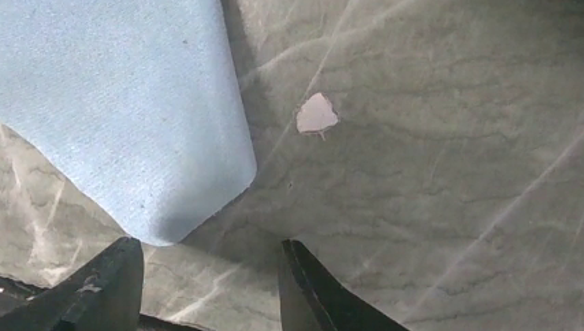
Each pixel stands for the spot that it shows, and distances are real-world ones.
<question>What is the distance between pixel (153, 203) and pixel (134, 240), measured point to point? Reply in plain English.</question>
<answer>Measured point to point, pixel (153, 203) and pixel (134, 240) are 0.012 metres apart.</answer>
<question>What's the distance from my viewpoint to pixel (551, 55)? Reply in plain English.</question>
<answer>In camera coordinates, pixel (551, 55) has a depth of 0.121 metres.</answer>
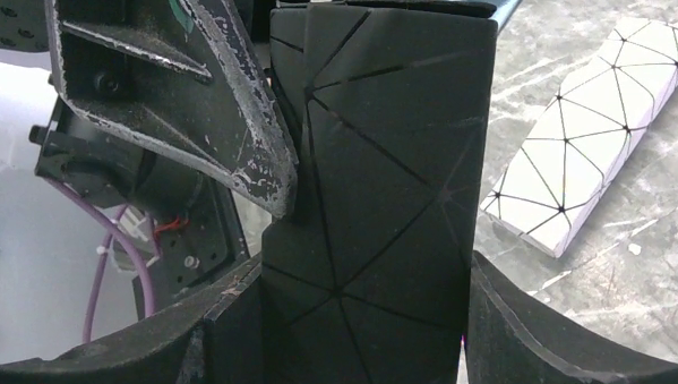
<question>What is the distance between pixel (648, 291) and pixel (677, 163), measured point to point? Reply in plain English.</question>
<answer>Measured point to point, pixel (648, 291) and pixel (677, 163) are 0.084 metres apart.</answer>
<question>What's the distance from my viewpoint to pixel (199, 39)? Reply in plain English.</question>
<answer>In camera coordinates, pixel (199, 39) has a depth of 0.121 metres.</answer>
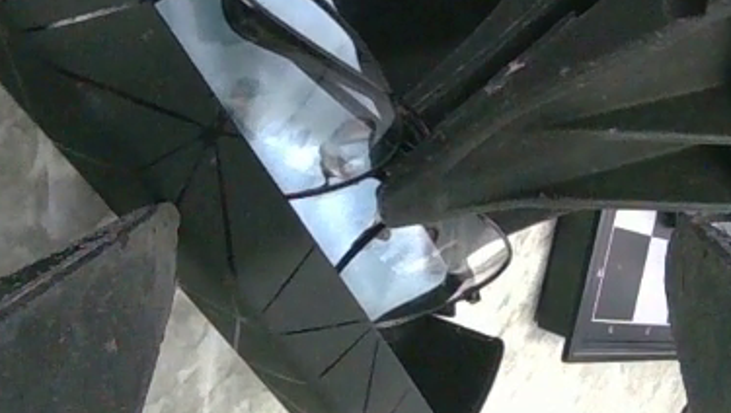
<question>What is the distance between pixel (262, 156) and pixel (560, 234), measured point to point? Reply in plain English.</question>
<answer>Measured point to point, pixel (262, 156) and pixel (560, 234) are 0.176 metres apart.</answer>
<question>What's the distance from my viewpoint to pixel (691, 137)? Reply in plain English.</question>
<answer>In camera coordinates, pixel (691, 137) has a depth of 0.155 metres.</answer>
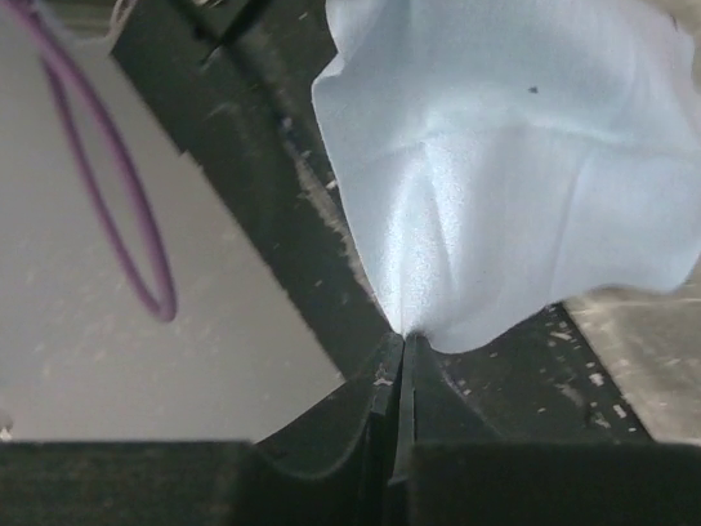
<question>What is the distance between pixel (111, 272) and pixel (436, 174), measured point to point? Reply in plain English.</question>
<answer>Measured point to point, pixel (111, 272) and pixel (436, 174) are 0.300 metres apart.</answer>
<question>What's the distance from my viewpoint to pixel (111, 272)? Reply in plain English.</question>
<answer>In camera coordinates, pixel (111, 272) has a depth of 0.374 metres.</answer>
